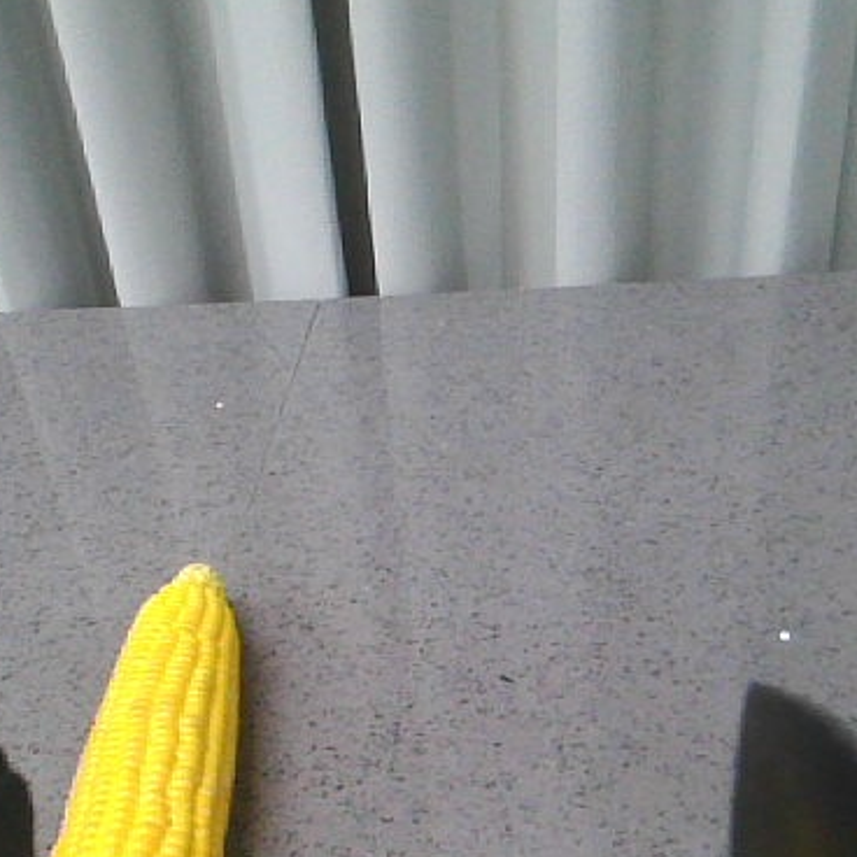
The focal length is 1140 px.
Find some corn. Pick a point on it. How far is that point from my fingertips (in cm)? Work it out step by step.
Where the fingertips would meet: pixel (396, 818), depth: about 11.7 cm
Corn: pixel (145, 776), depth: about 34.1 cm
Forward = object depth - fingertip depth = 34.1 - 11.7 = 22.4 cm
Right of the fingertips: about -6.9 cm
Down from the fingertips: about 4.9 cm
Straight-line distance = sqrt(forward^2 + right^2 + down^2) = sqrt(22.4^2 + (-6.9)^2 + 4.9^2) = 23.9 cm
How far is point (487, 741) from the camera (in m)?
0.405
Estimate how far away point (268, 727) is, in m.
0.422
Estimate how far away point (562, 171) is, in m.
0.694
